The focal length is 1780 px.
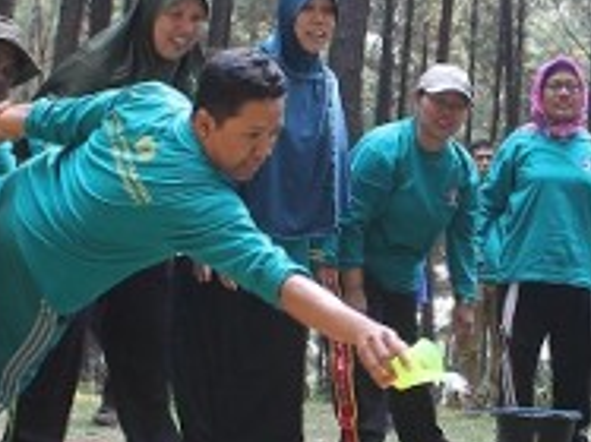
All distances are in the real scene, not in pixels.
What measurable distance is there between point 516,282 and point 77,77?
2387 mm

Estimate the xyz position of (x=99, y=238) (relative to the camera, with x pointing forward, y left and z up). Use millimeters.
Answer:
(5323, 568, -51)

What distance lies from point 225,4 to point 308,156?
12618 millimetres

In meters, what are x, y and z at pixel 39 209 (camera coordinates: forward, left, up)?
(5.55, 0.77, 0.03)

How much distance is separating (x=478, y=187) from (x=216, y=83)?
3470mm

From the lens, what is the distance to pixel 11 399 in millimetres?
5890

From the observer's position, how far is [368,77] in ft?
110

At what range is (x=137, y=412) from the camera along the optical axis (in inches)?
262

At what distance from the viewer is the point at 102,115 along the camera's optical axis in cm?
553

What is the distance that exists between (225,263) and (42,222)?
91 centimetres

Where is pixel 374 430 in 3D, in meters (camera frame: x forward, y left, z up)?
(7.54, -0.33, -0.89)

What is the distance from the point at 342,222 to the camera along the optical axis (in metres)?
7.73

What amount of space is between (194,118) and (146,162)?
19cm

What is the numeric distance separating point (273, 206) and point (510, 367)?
1708 millimetres

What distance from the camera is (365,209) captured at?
7.96 metres

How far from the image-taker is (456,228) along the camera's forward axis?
841cm

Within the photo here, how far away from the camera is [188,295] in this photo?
6950 mm

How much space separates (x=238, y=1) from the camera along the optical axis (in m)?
28.4
